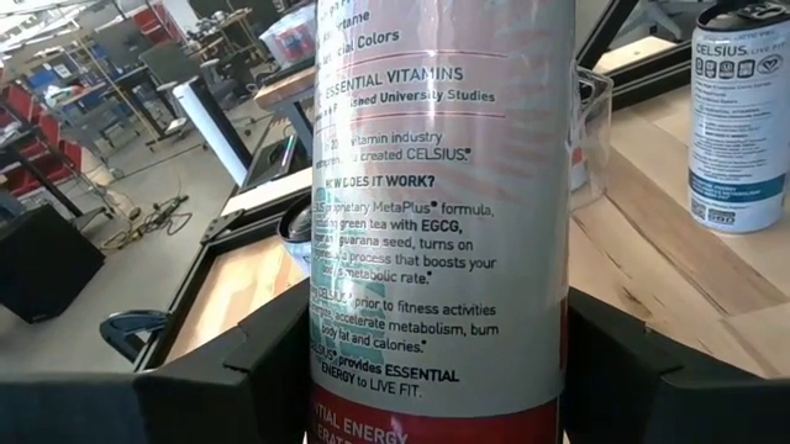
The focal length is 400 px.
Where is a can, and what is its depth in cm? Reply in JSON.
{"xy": [440, 284], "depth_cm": 6.5}
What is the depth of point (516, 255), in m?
0.067
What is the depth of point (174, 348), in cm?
45.5
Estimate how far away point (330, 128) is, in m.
0.076
